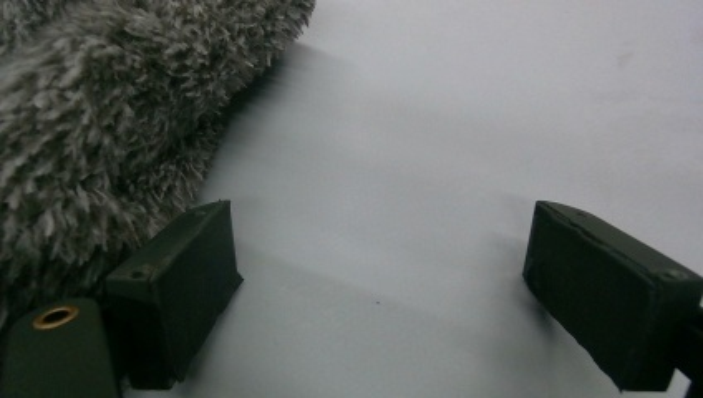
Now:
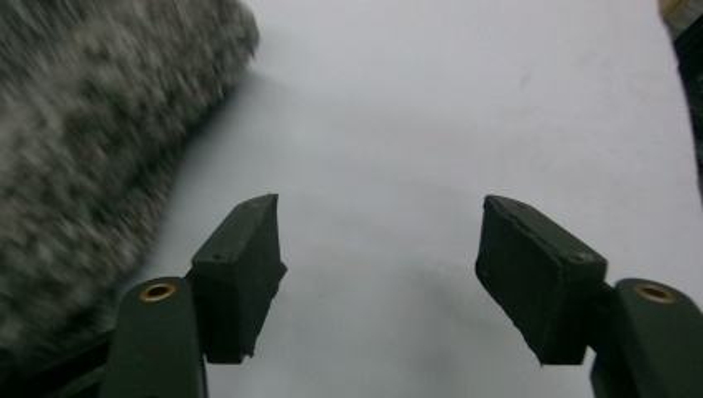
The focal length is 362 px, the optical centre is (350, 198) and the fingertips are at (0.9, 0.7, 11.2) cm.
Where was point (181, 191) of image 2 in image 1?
[221, 170]
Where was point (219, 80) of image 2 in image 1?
[272, 49]
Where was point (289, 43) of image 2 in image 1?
[349, 17]
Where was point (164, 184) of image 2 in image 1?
[203, 162]
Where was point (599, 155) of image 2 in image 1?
out of view
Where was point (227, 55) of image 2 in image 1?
[279, 17]
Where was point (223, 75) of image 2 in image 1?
[273, 40]
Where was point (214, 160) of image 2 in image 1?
[259, 139]
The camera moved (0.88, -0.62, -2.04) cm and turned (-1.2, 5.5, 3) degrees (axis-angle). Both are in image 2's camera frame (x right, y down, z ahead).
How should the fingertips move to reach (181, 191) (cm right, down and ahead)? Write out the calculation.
In image 1: (221, 170)
Lens distortion: small
With the camera's turn undone = (221, 170) rotated by (1.2, -5.5, -3) degrees = (179, 169)
Shift in y = 169 - 191 = -22 px
Pixels from centre = 169 - 198 = -29 px
Depth = (focal length * move down - pixels from centre * move ahead) / shift = (362 * (-0.62) - (-29) * (-2.04)) / (-22) = (-224.44 - 59.16) / (-22) = -283.6 / (-22) = 12.9 cm
Right of the camera = (x - centre x) * depth / focal length = (181 - 350) * 12.9 / 362 = -6.0 cm
Down from the camera = (y - centre y) * depth / focal length = (191 - 198) * 12.9 / 362 = -0.2 cm
From the fingertips = (right, down, depth) - fingertips = (-6.0, -0.2, 12.9) - (0.9, 0.7, 11.2) = (-6.9, -0.9, 1.7) cm
Between the fingers? no
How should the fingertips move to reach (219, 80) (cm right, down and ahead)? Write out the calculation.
In image 1: (272, 49)
Lens distortion: small
With the camera's turn undone = (272, 49) rotated by (1.2, -5.5, -3) degrees = (226, 41)
Shift in y = 41 - 80 = -39 px
Pixels from centre = 41 - 198 = -157 px
Depth = (focal length * move down - pixels from centre * move ahead) / shift = (362 * (-0.62) - (-157) * (-2.04)) / (-39) = (-224.44 - 320.28) / (-39) = -544.72 / (-39) = 14.0 cm
Right of the camera = (x - centre x) * depth / focal length = (219 - 350) * 14.0 / 362 = -5.1 cm
Down from the camera = (y - centre y) * depth / focal length = (80 - 198) * 14.0 / 362 = -4.6 cm
From the fingertips = (right, down, depth) - fingertips = (-5.1, -4.6, 14.0) - (0.9, 0.7, 11.2) = (-6.0, -5.3, 2.8) cm
Between the fingers? no
